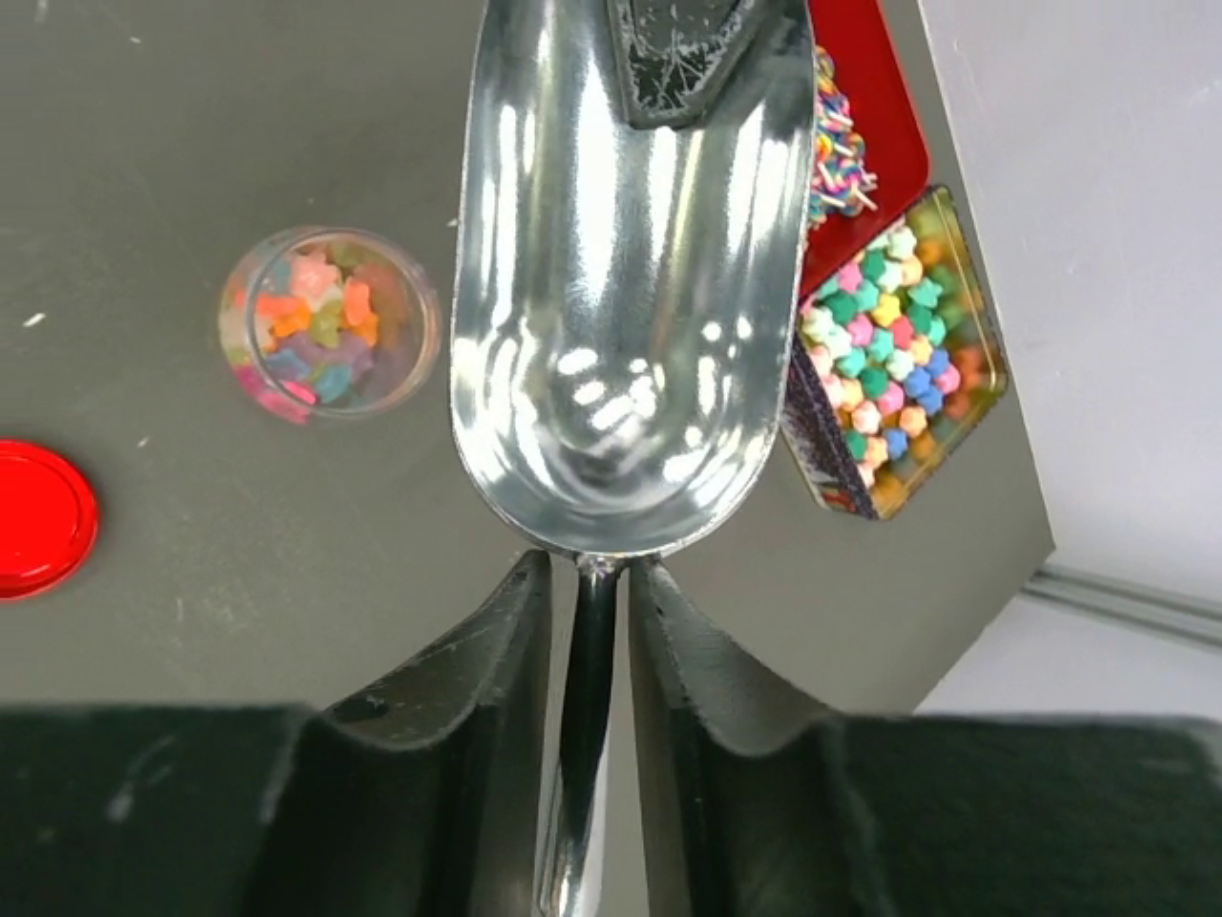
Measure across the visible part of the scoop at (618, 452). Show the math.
Physical span ≈ 5.4 cm
Opposite edges: (457, 439), (762, 464)
Span in the image = √((762 - 457)² + (464 - 439)²) = 306 px
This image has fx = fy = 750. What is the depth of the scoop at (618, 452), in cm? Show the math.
Depth = focal length × physical span / span in the image = 750 × 5.4 / 306 = 13.2 cm
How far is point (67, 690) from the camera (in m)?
0.321
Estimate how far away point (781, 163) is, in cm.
12.8
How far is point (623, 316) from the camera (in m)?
0.129
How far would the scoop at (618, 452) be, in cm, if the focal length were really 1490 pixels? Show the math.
Depth = focal length × physical span / span in the image = 1490 × 5.4 / 306 = 26.3 cm
